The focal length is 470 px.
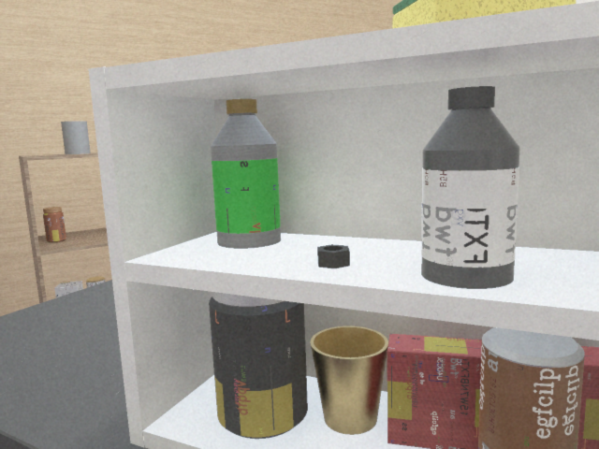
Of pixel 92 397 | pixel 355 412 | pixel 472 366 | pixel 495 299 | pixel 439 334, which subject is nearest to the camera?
pixel 495 299

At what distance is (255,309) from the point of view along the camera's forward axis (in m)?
0.407

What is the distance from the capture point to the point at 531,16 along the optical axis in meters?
0.256

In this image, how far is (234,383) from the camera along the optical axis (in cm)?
42.0

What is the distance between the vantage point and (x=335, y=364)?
1.354 feet

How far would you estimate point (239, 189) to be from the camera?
1.459 feet

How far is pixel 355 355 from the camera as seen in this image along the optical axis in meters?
0.476

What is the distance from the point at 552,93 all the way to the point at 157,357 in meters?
0.431

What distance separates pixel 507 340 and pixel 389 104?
23.6 cm

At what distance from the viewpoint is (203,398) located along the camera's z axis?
0.504m

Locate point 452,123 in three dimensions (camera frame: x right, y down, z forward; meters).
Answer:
(0.102, -0.067, 0.313)

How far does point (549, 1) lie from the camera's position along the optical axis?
31.0 centimetres

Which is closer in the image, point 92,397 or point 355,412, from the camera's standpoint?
point 355,412

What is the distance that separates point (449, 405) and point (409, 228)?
16.3cm

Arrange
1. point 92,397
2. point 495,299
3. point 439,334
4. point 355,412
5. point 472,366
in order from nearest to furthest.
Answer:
1. point 495,299
2. point 472,366
3. point 355,412
4. point 439,334
5. point 92,397

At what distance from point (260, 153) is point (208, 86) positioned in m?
0.078

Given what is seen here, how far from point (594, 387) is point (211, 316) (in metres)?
0.320

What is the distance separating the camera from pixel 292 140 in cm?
49.7

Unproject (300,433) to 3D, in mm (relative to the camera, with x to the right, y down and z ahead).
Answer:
(1, 194, 437)

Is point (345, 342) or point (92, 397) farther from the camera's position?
point (92, 397)

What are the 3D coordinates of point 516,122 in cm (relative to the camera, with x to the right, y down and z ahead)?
(18.6, -8.8, 40.5)

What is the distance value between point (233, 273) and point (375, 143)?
195 millimetres
